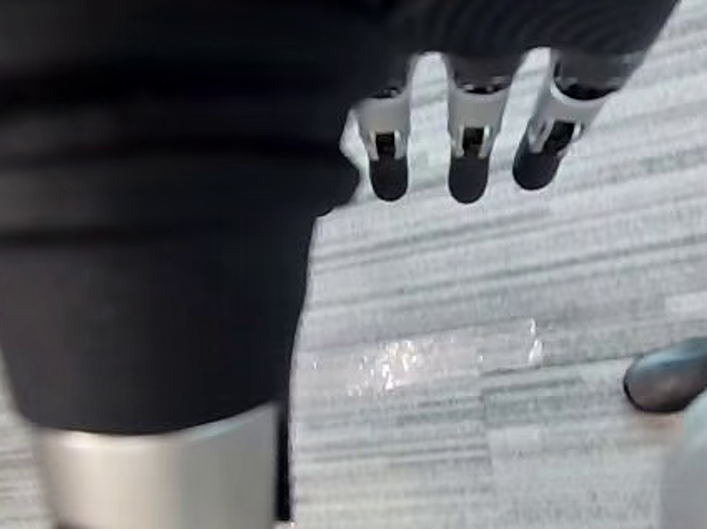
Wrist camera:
what depth is the surface at <561, 47> at
I need it in cm. A rough figure will do.
About 8 centimeters.
The surface at <647, 504> is how far from the camera? I need it in cm. A rough figure will do.
About 48 centimeters.
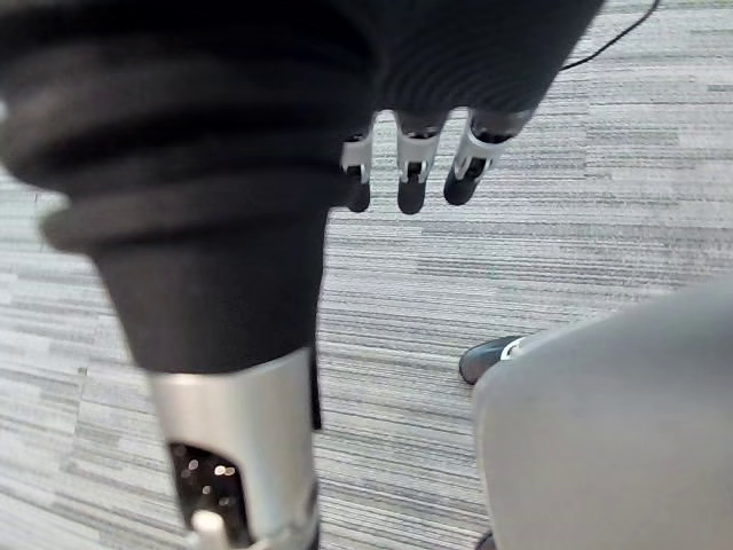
what depth is the surface at <235, 449> at
I need it in cm. A rough figure will do.
About 7 centimeters.
The surface at <698, 344> is how far from the camera? I need it in cm. A rough figure will do.
About 11 centimeters.
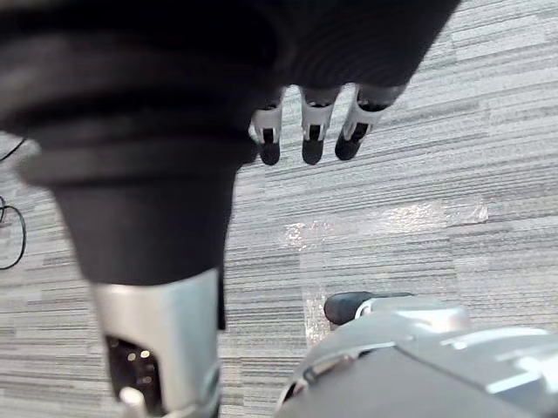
what depth is the surface at <511, 40> at
I need it in cm. A rough figure will do.
About 57 centimeters.
The surface at <101, 133> is how far from the camera? I need it in cm. A rough figure will do.
About 6 centimeters.
